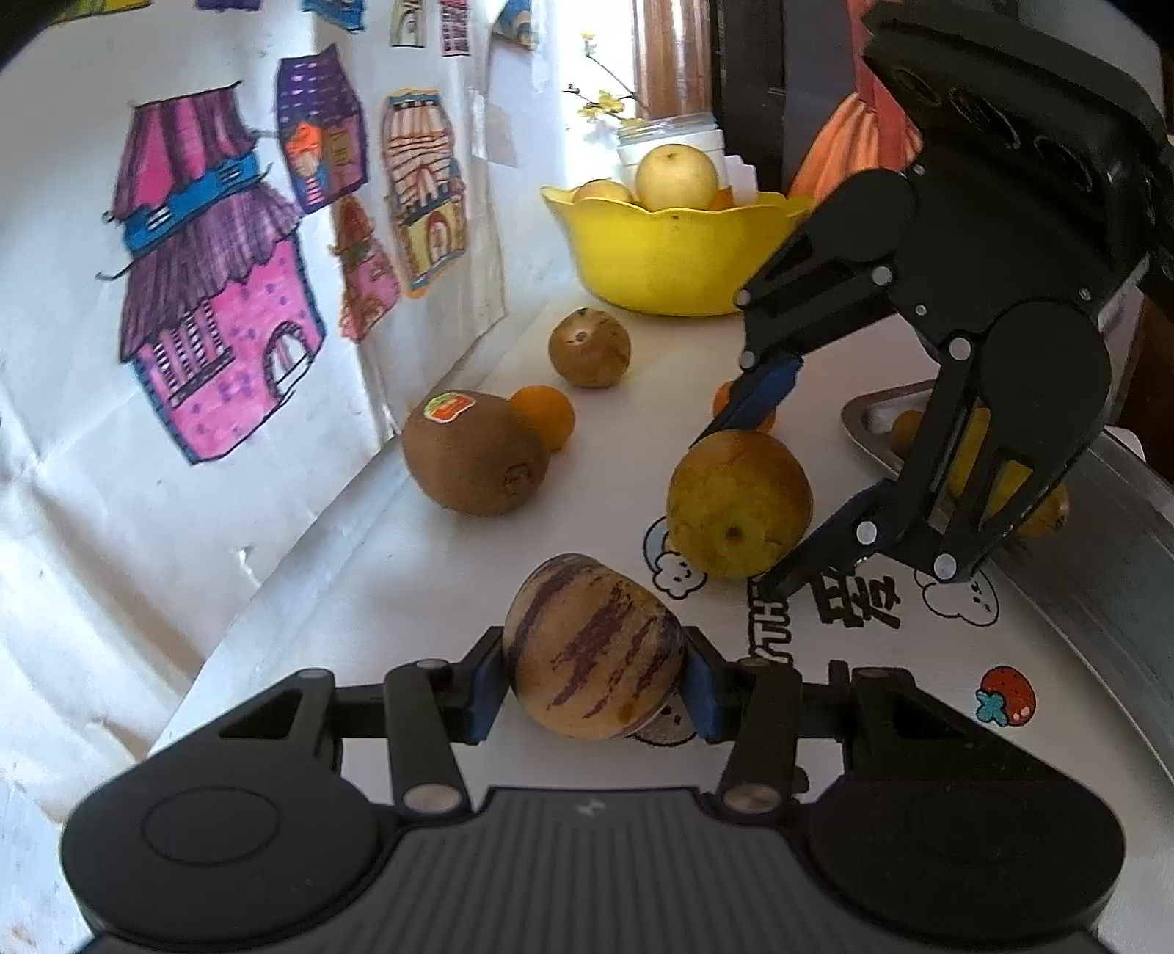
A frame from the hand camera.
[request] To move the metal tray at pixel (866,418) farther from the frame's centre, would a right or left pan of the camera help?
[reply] left
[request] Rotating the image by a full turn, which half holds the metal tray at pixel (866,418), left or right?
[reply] right
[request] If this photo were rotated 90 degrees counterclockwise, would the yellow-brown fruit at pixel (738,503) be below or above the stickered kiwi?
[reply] above
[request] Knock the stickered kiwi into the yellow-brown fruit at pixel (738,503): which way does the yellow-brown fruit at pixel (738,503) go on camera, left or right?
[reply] right
